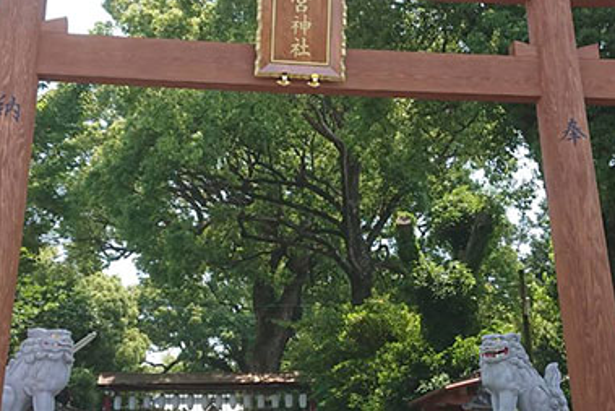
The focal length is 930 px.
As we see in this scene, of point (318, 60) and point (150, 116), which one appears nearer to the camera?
point (318, 60)

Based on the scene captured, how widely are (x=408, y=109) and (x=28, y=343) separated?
33.1 ft

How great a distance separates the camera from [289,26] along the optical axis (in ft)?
30.3

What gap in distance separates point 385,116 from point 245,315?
1791 cm

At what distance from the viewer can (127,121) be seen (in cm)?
1950

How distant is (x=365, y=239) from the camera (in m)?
23.0

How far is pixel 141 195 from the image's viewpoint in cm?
1950

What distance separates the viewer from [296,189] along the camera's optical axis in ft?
74.0

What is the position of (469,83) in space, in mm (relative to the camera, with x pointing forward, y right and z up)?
(9399, 1662, 1246)

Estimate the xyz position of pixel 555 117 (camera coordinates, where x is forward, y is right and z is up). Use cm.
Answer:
(924, 250, 88)

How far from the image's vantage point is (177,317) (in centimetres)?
3455

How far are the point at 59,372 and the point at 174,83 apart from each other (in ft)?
10.2

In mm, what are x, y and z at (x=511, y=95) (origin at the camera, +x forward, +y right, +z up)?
(9444, 2105, 1137)

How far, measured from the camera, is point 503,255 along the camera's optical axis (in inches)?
840

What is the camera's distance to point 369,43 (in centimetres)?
1477

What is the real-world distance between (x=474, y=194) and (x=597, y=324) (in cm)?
1245

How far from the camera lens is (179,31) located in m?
18.0

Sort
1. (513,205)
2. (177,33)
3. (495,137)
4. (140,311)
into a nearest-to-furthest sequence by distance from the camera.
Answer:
(495,137) → (177,33) → (513,205) → (140,311)

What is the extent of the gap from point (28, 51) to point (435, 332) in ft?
34.3

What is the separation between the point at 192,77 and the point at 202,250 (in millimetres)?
11706

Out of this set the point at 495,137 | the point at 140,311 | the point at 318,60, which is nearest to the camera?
the point at 318,60

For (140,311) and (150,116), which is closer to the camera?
(150,116)

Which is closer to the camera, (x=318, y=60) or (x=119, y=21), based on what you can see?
(x=318, y=60)
